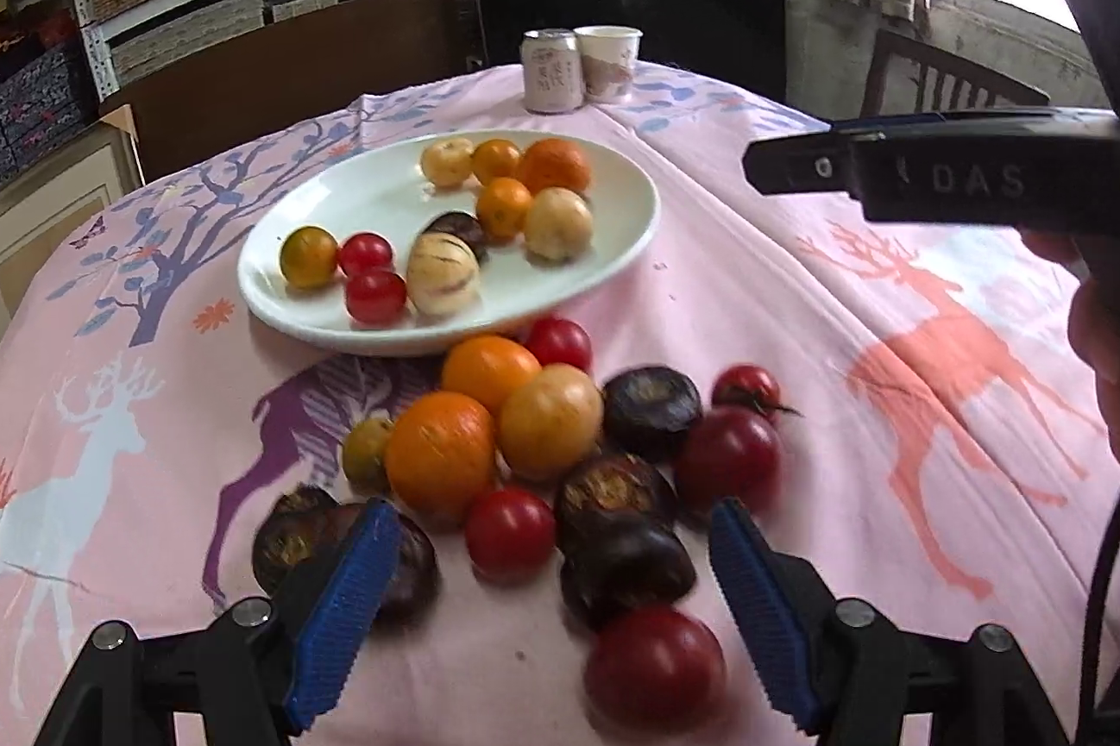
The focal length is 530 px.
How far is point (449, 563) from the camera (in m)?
0.18
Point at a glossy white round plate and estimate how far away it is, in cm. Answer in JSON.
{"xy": [380, 192], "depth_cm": 37.5}
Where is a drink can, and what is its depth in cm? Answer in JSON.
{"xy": [552, 75], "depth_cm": 49.8}
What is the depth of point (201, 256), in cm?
36.1
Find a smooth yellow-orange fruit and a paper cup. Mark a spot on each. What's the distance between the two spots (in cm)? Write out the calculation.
Smooth yellow-orange fruit: pixel (552, 417), depth ≈ 17.8 cm
Paper cup: pixel (605, 48), depth ≈ 49.4 cm
Offset in the image plane ≈ 36.9 cm
Depth offset = 49.4 − 17.8 = 31.6 cm
Distance = √(offset in the image plane² + depth offset²) = √(36.9² + 31.6²) = 48.6 cm
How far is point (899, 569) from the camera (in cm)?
15.1
